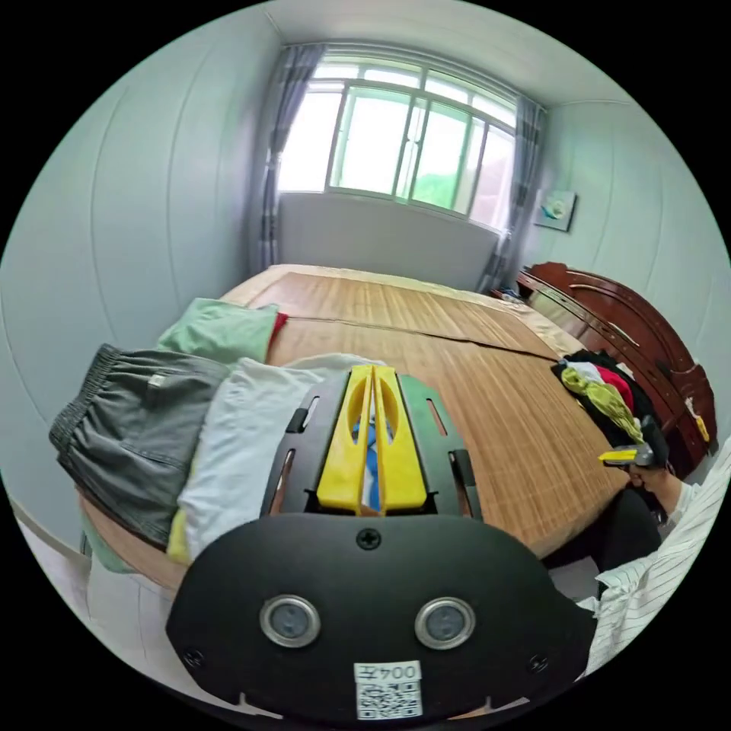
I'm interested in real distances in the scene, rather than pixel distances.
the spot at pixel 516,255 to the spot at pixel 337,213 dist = 2.39 meters
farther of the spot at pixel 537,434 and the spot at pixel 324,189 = The spot at pixel 324,189
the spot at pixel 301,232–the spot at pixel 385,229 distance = 1.00 meters
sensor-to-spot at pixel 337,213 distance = 2.07 meters
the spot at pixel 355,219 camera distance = 2.10 meters
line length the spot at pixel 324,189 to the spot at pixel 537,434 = 2.93 meters
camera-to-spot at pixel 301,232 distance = 2.19 meters
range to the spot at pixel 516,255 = 2.24 meters
